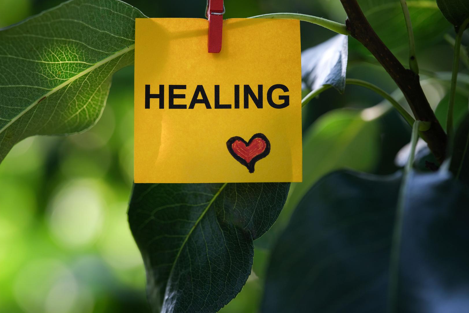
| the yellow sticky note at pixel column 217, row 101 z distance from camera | 0.26 meters |
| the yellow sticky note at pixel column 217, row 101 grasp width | 0.08 meters |
